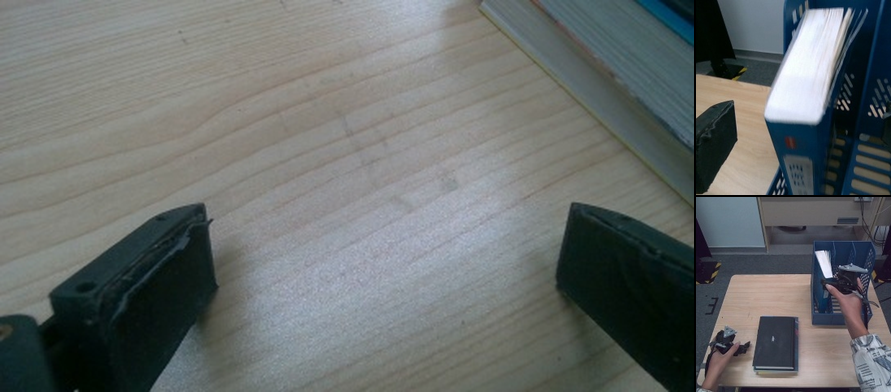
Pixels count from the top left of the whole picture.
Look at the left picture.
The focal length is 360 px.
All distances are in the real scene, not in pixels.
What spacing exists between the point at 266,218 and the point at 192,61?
72mm

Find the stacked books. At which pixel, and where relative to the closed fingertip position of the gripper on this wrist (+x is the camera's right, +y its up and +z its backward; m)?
(609, 90), offset (0.074, 0.041, 0.001)

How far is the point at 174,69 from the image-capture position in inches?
5.18

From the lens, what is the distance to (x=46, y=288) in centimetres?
9.7

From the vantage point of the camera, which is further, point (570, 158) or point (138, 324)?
point (570, 158)

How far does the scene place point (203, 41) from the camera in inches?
5.44

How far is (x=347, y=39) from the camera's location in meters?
0.14

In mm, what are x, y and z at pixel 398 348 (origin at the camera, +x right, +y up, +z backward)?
(13, -39, -90)

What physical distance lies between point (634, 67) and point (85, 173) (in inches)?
6.64

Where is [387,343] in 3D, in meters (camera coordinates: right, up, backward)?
(0.010, -0.038, -0.091)

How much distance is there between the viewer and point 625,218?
0.239ft

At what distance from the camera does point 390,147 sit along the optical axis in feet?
0.38

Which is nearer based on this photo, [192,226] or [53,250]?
[192,226]

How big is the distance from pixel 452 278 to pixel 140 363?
75 mm

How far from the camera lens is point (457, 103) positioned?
0.407 ft

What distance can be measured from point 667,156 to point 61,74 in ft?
0.68

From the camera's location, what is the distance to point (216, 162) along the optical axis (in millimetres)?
114
